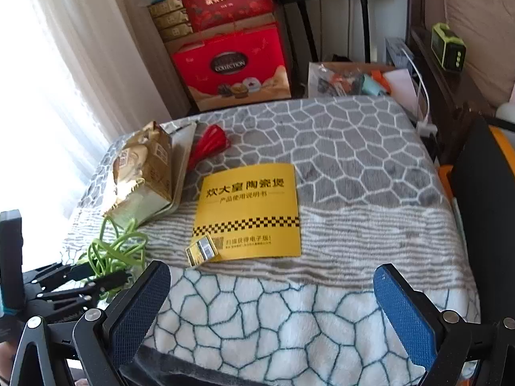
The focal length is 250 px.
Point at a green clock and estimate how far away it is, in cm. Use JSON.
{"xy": [447, 45], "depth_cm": 37.4}
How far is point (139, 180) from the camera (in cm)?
25.2
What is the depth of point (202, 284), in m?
0.228
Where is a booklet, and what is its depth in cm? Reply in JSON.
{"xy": [250, 214], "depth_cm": 26.2}
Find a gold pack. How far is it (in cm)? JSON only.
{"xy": [146, 175], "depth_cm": 26.0}
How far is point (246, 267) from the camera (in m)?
0.232
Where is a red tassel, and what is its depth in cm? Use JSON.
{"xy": [210, 143], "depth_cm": 34.2}
